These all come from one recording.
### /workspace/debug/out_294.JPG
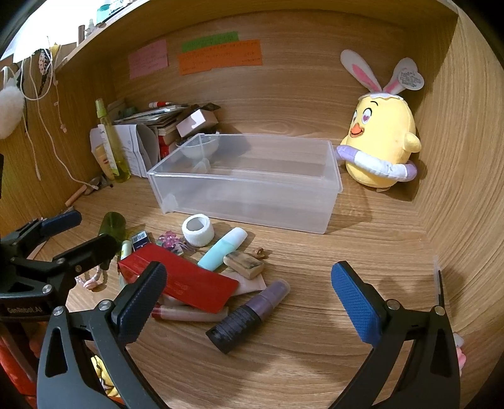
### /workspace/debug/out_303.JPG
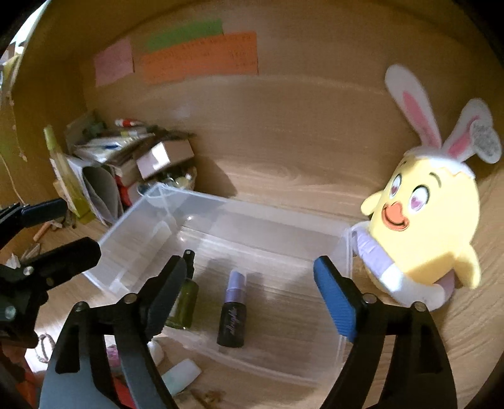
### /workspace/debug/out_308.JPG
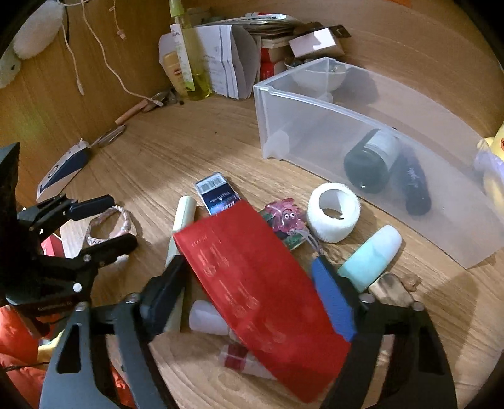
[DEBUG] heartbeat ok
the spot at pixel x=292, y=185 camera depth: 16.9 cm.
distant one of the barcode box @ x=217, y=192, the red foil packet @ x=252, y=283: The barcode box.
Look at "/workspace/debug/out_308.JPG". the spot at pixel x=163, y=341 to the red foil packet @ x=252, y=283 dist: 8.2 cm.
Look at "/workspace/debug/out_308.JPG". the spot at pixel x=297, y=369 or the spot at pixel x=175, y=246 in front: The spot at pixel x=297, y=369.
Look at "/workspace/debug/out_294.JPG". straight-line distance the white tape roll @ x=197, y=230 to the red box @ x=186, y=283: 9.4 cm.
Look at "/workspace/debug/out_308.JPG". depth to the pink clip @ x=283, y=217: 13.0 cm.
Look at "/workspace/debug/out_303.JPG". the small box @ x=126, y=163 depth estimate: 27.1 cm.
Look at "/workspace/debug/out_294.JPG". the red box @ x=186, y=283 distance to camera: 17.0 cm.
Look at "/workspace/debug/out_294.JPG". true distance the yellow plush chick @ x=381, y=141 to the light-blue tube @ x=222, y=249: 27.7 cm.
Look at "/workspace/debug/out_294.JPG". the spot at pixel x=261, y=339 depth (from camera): 14.9 cm.
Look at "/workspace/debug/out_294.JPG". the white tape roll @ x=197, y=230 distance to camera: 25.2 cm.
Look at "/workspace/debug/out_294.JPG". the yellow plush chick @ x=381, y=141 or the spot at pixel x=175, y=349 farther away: The yellow plush chick @ x=381, y=141.
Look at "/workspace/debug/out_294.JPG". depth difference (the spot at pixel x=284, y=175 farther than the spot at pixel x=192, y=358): 22.8 cm.
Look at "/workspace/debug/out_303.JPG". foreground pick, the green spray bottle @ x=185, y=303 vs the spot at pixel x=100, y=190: The green spray bottle @ x=185, y=303.
